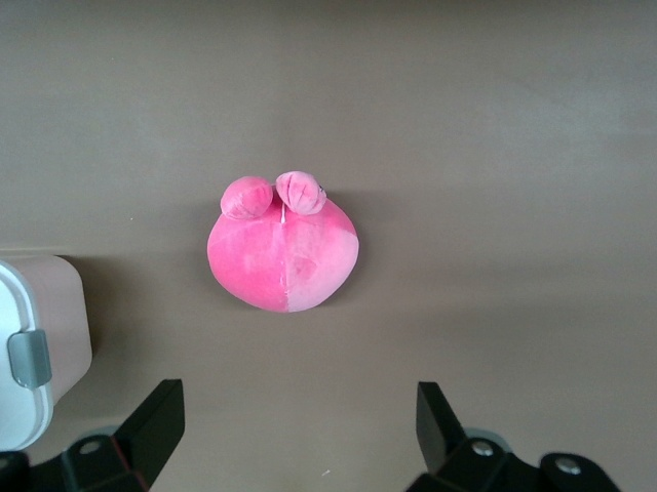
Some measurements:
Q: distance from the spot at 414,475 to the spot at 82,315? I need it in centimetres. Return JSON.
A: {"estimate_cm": 56.7}
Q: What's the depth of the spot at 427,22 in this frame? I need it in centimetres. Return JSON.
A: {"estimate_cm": 53.8}
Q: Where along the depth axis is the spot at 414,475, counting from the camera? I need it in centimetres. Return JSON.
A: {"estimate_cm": 63.9}
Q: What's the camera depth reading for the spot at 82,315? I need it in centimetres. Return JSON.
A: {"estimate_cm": 56.6}
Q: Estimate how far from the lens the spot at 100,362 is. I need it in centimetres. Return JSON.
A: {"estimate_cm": 60.6}
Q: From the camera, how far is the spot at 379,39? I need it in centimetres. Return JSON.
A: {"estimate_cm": 54.1}
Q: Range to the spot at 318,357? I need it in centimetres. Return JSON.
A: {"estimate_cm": 60.8}
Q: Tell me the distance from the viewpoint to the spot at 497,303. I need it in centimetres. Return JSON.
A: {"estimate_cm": 59.8}
